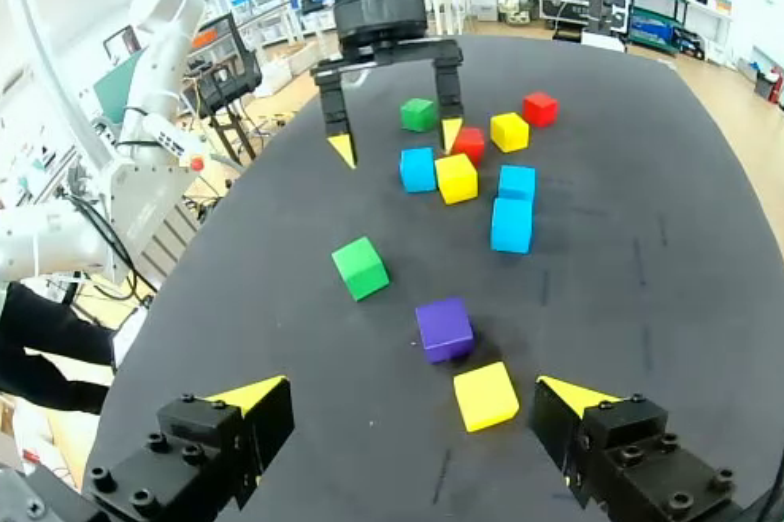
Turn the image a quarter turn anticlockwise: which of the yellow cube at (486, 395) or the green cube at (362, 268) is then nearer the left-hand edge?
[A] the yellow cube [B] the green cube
[B] the green cube
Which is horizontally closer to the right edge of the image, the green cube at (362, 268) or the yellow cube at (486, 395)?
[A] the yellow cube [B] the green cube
[A] the yellow cube
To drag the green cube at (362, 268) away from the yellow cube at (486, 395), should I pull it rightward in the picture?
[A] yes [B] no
[B] no
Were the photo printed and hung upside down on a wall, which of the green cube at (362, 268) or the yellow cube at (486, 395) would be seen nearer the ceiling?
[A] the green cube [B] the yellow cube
[B] the yellow cube
